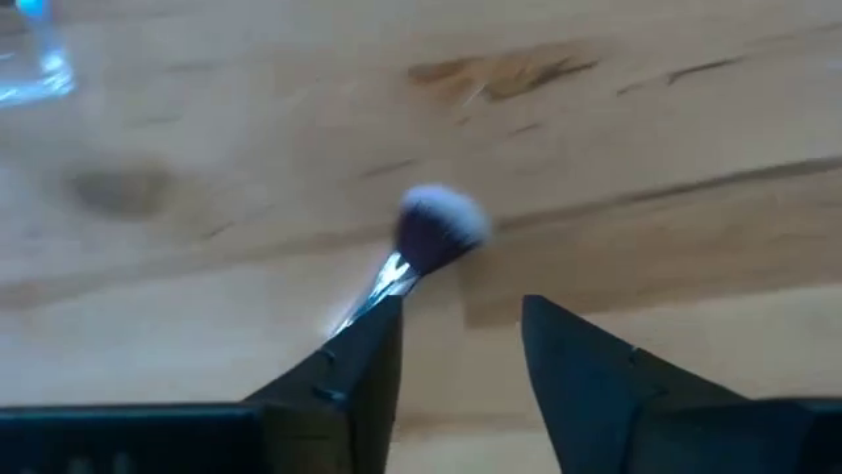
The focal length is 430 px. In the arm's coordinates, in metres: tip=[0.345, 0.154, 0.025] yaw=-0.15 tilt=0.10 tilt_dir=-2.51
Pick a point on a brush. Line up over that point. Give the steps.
Brush: at (442, 229)
Going straight down, the gripper lands at: (468, 255)
Error right in the image: about -0.008 m
Error up in the image: about 0.012 m
Image right, in the arm's axes = (cos(yaw), sin(yaw)) = (cos(-0.15), sin(-0.15)) = (0.989, -0.149)
Image up, in the arm's axes = (-sin(yaw), cos(yaw)) = (0.149, 0.989)
Move = error right * image right + error up * image up = -0.008 * (0.989, -0.149) + 0.012 * (0.149, 0.989) = (-0.006, 0.013) m
New position = tip + move = (0.345, 0.154) + (-0.006, 0.013) = (0.339, 0.167) m
Length of the move = sqrt((-0.006)^2 + 0.013^2) = 0.014 m
Lined up already (within 0.02 m)? 0.014 < 0.02, so yes
